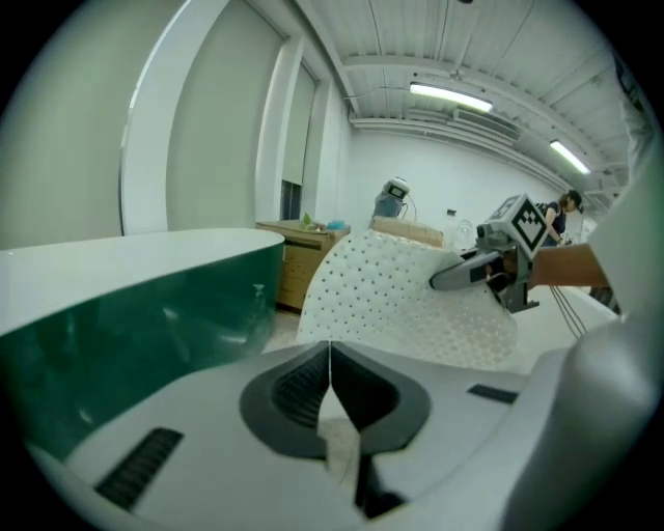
I'm trying to figure out if pixel 198,313 or pixel 275,285 is closer to the camera. Which?
pixel 198,313

the depth at pixel 298,182? No need to be exact.
roughly 6 feet

Could you estimate how far pixel 330,211 is from the camera? No need to be exact.
roughly 8 feet

What distance is pixel 389,144 from the camera at? No need to be exact.
roughly 8 feet

What distance is pixel 445,169 from the camera at? No need to be exact.
roughly 8 feet

The mat at 399,301 is how far from pixel 330,211? No need to be exact.
roughly 8 feet

